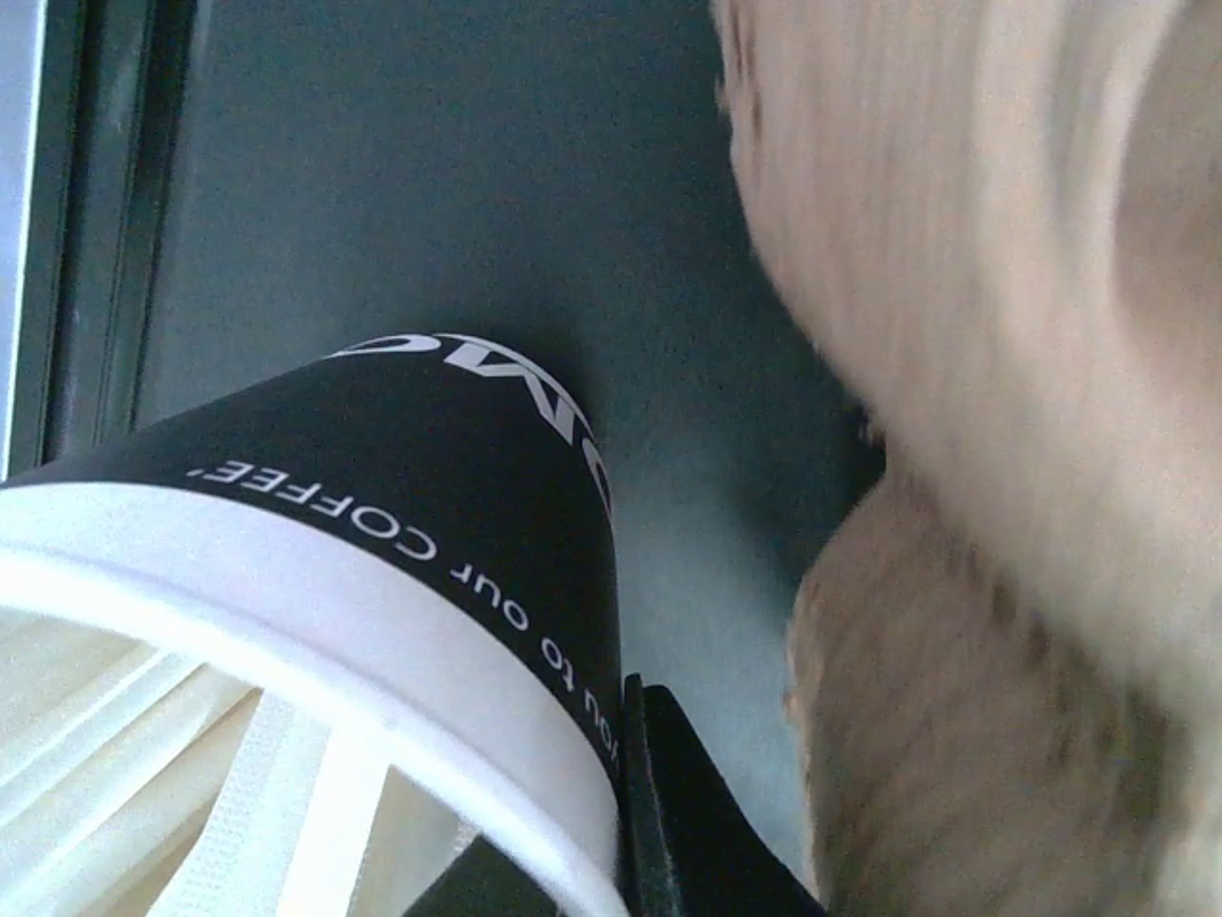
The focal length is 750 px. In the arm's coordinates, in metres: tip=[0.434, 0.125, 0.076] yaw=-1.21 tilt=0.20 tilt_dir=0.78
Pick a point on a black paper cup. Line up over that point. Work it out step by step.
Black paper cup: at (371, 535)
Spot straight below the gripper: (646, 536)
Offset right in the picture ≈ -0.019 m
Offset up in the picture ≈ 0.035 m
Picture right, in the arm's axes = (cos(yaw), sin(yaw)) = (cos(-1.21), sin(-1.21)) = (0.353, -0.936)
Picture up, in the arm's axes = (-sin(yaw), cos(yaw)) = (0.936, 0.353)
Move = offset right × picture right + offset up × picture up = -0.019 × (0.353, -0.936) + 0.035 × (0.936, 0.353) = (0.026, 0.030) m
Target = tip + move = (0.434, 0.125) + (0.026, 0.030) = (0.460, 0.155) m
Length of the move = √(0.026² + 0.030²) = 0.040 m
Lined up already (within 0.02 m)? 0.040 ≥ 0.02, so no
